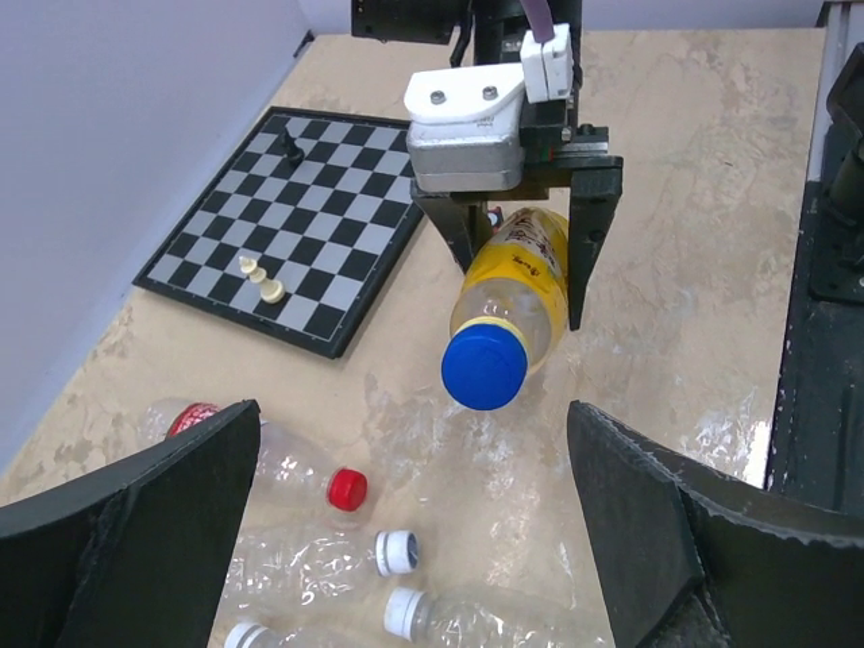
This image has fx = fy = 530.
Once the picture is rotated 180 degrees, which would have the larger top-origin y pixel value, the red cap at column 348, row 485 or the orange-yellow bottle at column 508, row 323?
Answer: The orange-yellow bottle.
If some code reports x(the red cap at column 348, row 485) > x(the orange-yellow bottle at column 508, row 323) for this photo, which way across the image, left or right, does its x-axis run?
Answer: Left.
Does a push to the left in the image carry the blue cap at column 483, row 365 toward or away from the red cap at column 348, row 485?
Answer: Toward.
